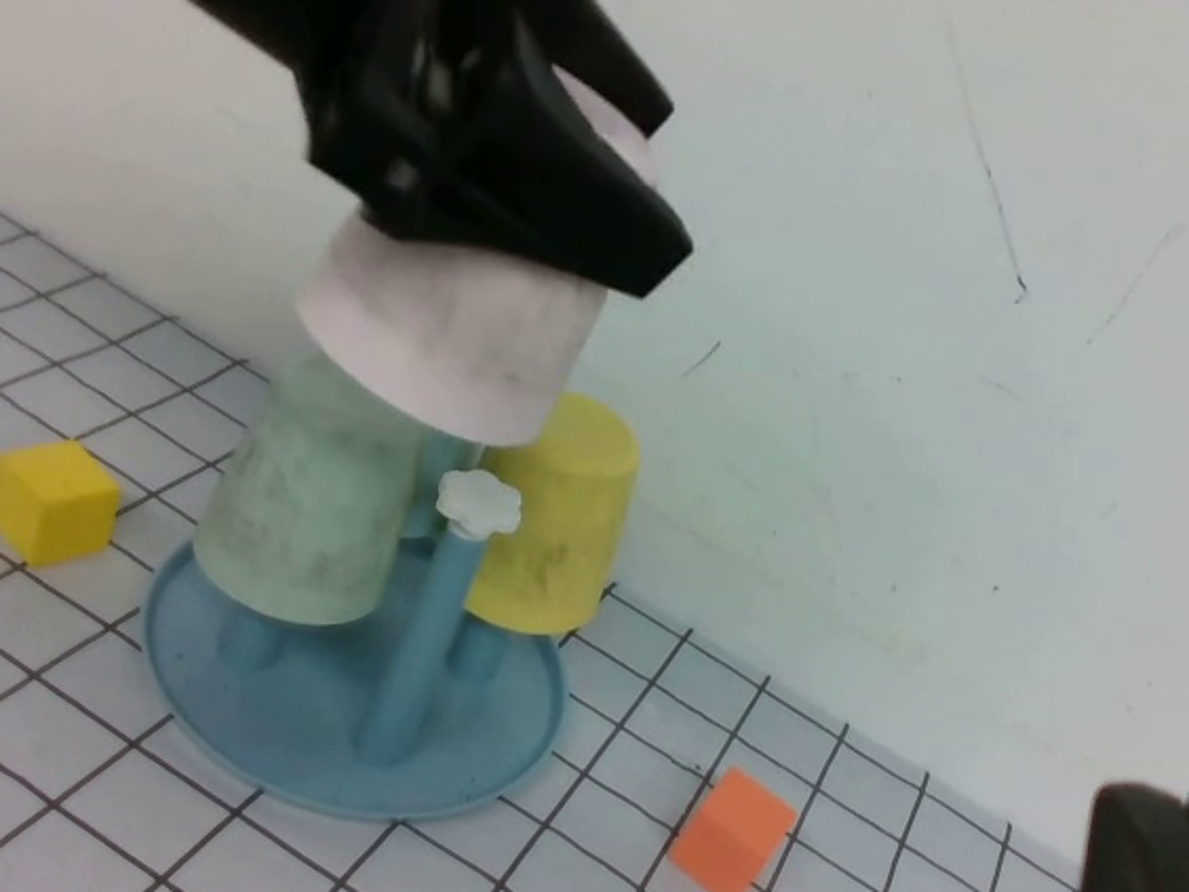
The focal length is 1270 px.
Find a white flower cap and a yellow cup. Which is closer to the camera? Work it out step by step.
White flower cap: at (479, 505), depth ≈ 39.4 cm
Yellow cup: at (553, 517), depth ≈ 44.4 cm
Compare the depths: 39.4 < 44.4
Answer: white flower cap
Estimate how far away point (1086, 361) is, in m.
0.47
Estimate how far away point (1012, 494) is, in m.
0.51
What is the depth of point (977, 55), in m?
0.44
